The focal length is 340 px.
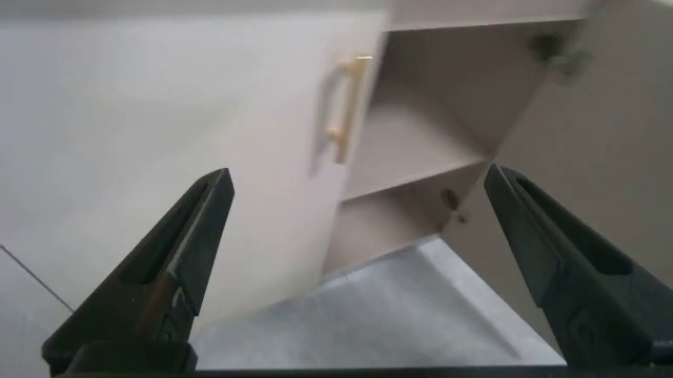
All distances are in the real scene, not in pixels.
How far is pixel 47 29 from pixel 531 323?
36.89 inches

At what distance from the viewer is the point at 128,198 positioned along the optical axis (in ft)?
1.15

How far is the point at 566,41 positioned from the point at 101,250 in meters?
0.69

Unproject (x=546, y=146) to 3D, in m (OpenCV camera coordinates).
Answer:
(0.366, -0.080, 0.585)

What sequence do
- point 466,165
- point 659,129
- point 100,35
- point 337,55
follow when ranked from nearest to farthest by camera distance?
point 100,35 → point 337,55 → point 659,129 → point 466,165

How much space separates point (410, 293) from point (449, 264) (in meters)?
0.17

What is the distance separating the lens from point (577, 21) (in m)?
0.49

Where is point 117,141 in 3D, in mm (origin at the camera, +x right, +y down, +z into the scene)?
(-191, -45, 298)

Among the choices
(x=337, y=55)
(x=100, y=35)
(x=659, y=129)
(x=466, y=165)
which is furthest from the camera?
(x=466, y=165)

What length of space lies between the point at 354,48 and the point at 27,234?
1.196 feet

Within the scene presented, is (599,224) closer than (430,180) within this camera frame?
Yes

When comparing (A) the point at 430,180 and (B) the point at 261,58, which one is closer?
(B) the point at 261,58

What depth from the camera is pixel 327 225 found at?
1.936 feet

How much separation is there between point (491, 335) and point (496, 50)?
2.338 feet

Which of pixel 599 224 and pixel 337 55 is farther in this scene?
pixel 599 224

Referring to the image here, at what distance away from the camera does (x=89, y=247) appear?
37.1 centimetres

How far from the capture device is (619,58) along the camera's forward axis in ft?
1.52

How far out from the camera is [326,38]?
0.32 m

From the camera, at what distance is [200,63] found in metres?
0.28

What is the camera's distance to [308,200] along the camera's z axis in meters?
0.51

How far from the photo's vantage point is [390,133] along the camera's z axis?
712 millimetres

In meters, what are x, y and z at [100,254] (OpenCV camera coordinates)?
(-0.268, 0.071, 0.388)

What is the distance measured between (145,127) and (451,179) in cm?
67.7
